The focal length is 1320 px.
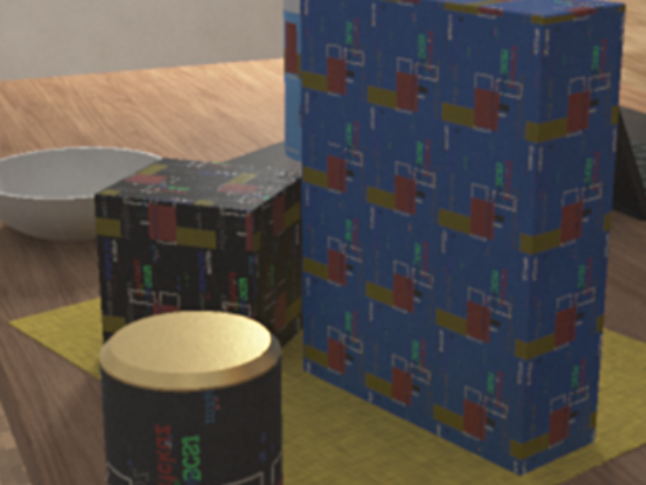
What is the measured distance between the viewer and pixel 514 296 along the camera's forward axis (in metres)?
0.610

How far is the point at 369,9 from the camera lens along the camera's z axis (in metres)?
0.645

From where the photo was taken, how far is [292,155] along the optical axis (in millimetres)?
1041

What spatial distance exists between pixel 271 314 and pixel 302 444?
0.112 m

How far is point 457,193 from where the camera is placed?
62.5cm

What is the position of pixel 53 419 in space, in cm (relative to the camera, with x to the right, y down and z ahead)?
(-14.2, 9.3, 69.3)

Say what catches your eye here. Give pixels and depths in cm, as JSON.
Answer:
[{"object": "bowl", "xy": [55, 182], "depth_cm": 105.1}, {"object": "box", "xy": [201, 244], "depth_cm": 73.2}]

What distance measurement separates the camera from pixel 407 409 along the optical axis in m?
0.686

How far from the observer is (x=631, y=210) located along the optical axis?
3.360 feet

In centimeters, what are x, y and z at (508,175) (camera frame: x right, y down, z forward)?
(8.3, -3.0, 59.8)

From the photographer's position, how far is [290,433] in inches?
26.65

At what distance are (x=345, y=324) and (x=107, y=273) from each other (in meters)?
0.147

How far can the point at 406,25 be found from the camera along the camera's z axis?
24.73 inches
